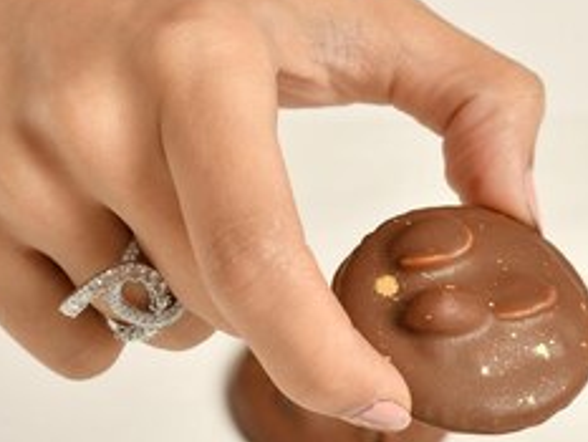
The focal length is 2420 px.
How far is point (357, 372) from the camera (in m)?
0.437
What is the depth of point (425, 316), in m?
0.466
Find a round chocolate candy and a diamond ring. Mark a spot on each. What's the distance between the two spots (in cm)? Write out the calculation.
Round chocolate candy: pixel (473, 316), depth ≈ 46.9 cm
Diamond ring: pixel (119, 306), depth ≈ 47.4 cm
Gap in the image plane ≈ 6.9 cm
Depth gap = 47.4 - 46.9 = 0.5 cm
Straight-line distance = sqrt(gap in the image plane^2 + depth gap^2) = sqrt(6.9^2 + 0.5^2) = 6.9 cm
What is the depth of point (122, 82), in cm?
44.9
